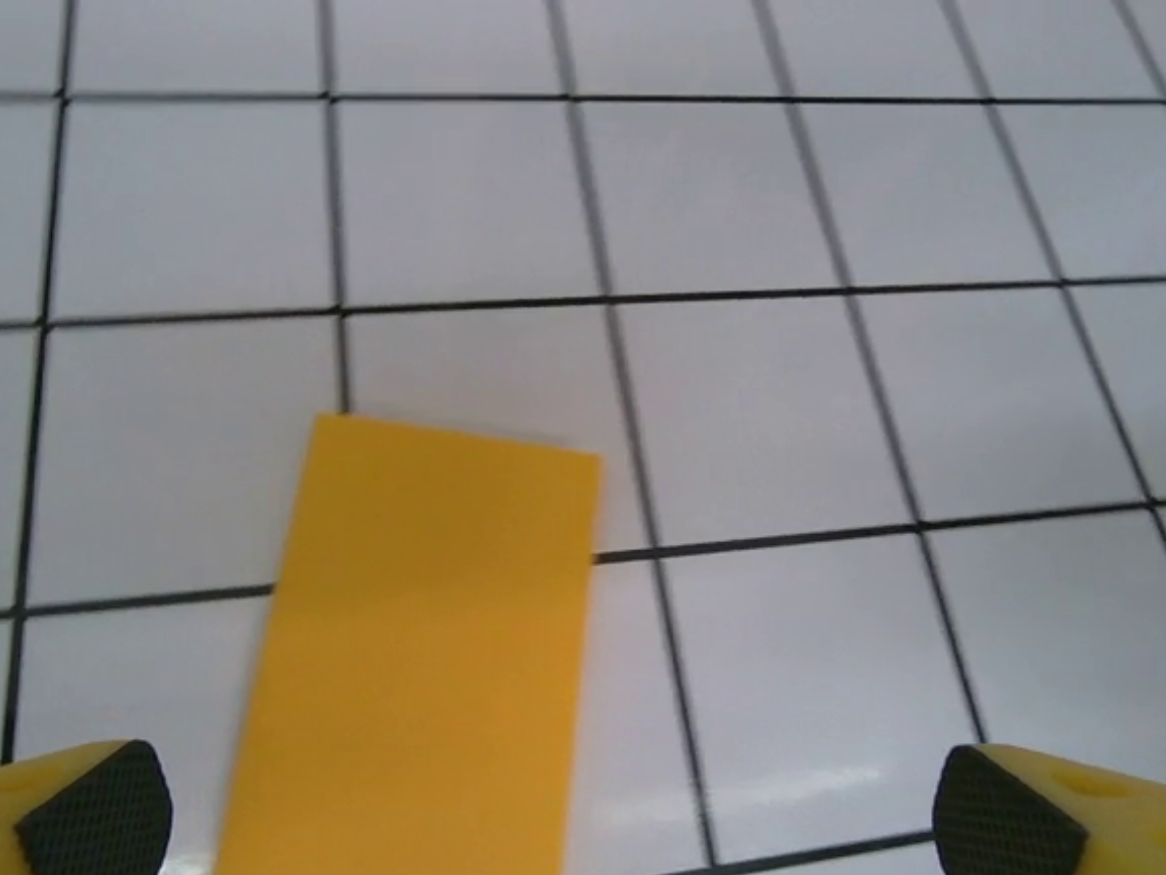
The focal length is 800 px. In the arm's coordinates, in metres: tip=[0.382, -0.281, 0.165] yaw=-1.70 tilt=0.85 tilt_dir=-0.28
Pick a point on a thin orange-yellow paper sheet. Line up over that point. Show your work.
Thin orange-yellow paper sheet: at (393, 837)
Spot straight below the gripper: (462, 796)
Error right in the picture ~ -0.020 m
Error up in the picture ~ -0.012 m
Picture right, in the arm's axes = (cos(yaw), sin(yaw)) = (cos(-1.70), sin(-1.70)) = (-0.129, -0.992)
Picture up, in the arm's axes = (-sin(yaw), cos(yaw)) = (0.992, -0.129)
Move = error right * picture right + error up * picture up = -0.020 * (-0.129, -0.992) + (-0.012) * (0.992, -0.129) = (-0.009, 0.021) m
Target = tip + move = (0.382, -0.281) + (-0.009, 0.021) = (0.373, -0.260) m
Distance to move = sqrt((-0.009)**2 + 0.021**2) = 0.023 m
Lined up before moving (within 0.02 m)? 0.023 >= 0.02, so no
